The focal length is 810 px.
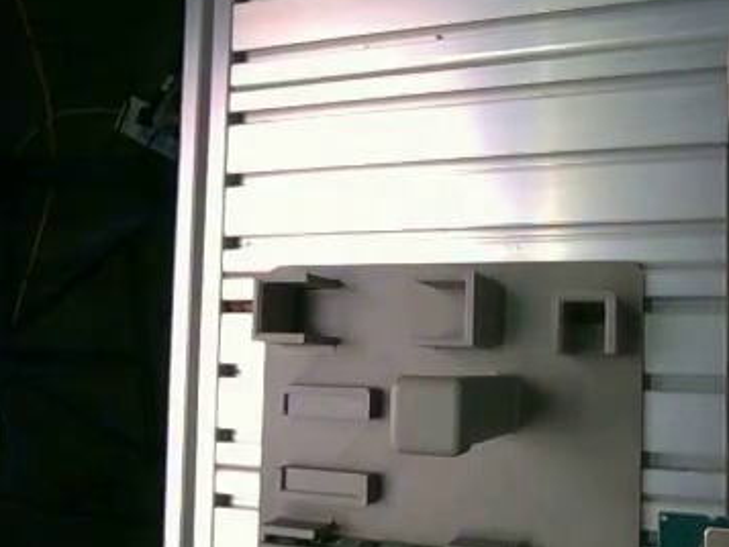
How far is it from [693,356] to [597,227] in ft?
0.256

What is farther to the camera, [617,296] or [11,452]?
[11,452]

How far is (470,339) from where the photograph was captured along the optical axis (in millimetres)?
379

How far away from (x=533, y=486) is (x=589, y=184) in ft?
0.503

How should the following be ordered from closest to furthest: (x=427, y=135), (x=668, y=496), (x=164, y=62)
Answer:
(x=668, y=496)
(x=427, y=135)
(x=164, y=62)

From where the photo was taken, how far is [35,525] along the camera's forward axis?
1486 mm

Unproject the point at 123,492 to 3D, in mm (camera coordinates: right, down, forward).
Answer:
(-419, 384, 1421)

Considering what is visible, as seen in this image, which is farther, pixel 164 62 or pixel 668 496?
pixel 164 62

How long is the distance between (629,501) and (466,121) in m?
0.211

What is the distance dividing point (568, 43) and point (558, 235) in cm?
10.0

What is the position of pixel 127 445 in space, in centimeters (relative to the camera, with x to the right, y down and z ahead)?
(-41.3, 30.3, 143.0)

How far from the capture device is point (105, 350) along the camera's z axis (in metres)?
1.473

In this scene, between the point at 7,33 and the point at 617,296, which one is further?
the point at 7,33

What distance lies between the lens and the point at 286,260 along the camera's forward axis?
46.9 cm

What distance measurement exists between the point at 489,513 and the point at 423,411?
13.8cm

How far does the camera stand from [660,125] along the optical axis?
0.391 m

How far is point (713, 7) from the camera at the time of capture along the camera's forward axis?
0.388m

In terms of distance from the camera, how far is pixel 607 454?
0.380 metres

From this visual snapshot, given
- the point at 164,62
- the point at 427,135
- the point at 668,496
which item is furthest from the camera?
the point at 164,62

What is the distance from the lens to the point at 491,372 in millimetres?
409

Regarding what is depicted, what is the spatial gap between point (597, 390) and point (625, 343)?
2.7 cm

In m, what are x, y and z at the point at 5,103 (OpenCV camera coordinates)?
(-0.693, -0.328, 1.620)

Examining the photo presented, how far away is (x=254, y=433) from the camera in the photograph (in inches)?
18.25
